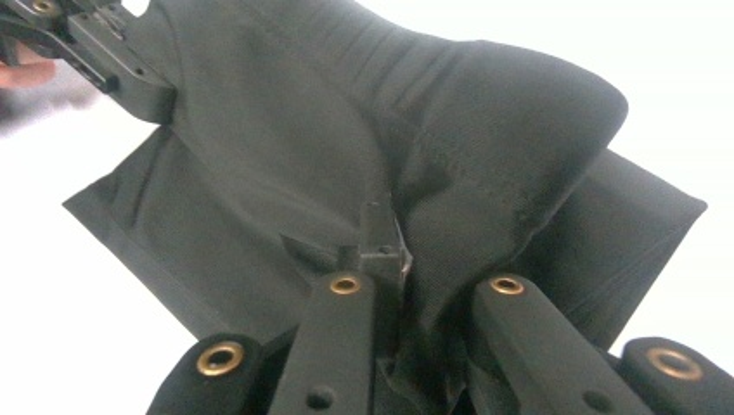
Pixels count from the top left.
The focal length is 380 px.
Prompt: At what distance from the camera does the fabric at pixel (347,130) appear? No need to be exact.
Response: Somewhere near 0.13 m.

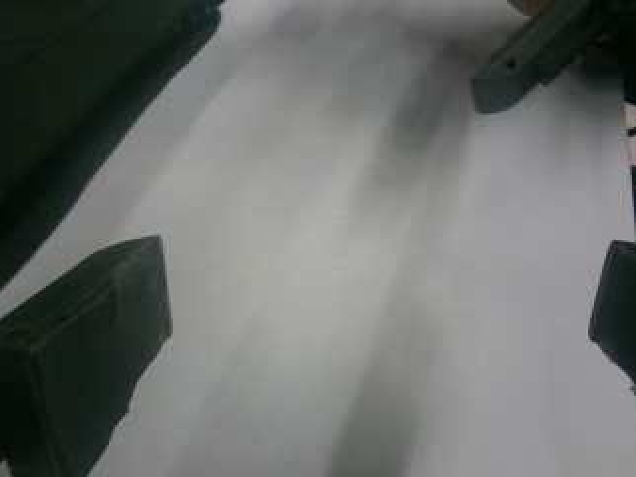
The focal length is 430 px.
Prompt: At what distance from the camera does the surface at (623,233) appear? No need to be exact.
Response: Somewhere near 0.20 m.

